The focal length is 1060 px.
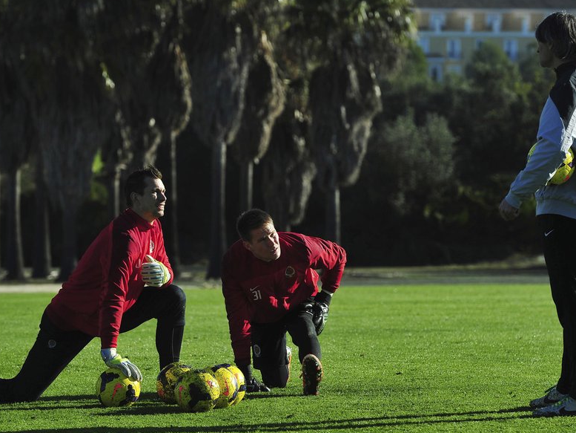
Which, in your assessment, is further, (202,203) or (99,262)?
(202,203)

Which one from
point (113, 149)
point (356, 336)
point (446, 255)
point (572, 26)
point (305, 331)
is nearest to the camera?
point (572, 26)

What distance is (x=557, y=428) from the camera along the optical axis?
6.07 m

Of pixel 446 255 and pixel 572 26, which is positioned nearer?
pixel 572 26

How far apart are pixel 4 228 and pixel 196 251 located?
858 cm

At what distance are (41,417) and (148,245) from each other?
1.35m

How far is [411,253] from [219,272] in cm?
1531

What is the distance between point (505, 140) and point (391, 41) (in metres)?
18.1

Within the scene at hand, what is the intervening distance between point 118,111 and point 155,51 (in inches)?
100

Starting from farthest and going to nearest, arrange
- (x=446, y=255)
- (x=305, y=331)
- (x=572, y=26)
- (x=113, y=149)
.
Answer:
(x=446, y=255), (x=113, y=149), (x=305, y=331), (x=572, y=26)

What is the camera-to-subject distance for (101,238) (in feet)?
23.1

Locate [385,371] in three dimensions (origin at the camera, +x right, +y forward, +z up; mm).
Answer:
(795, 8679, -1268)

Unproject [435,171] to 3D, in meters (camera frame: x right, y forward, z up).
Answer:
(6.48, 46.66, 1.95)

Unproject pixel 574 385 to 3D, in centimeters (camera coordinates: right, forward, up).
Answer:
(173, 646, -102)

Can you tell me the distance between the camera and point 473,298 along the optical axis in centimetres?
1955

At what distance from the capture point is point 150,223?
7.19 m

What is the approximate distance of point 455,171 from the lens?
4885 cm

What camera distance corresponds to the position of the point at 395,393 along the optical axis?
749 cm

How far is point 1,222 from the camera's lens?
151 ft

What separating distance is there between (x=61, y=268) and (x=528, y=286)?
13401 mm

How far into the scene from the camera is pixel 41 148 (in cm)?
3121

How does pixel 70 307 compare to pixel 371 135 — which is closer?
pixel 70 307

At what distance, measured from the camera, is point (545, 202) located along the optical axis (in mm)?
6564
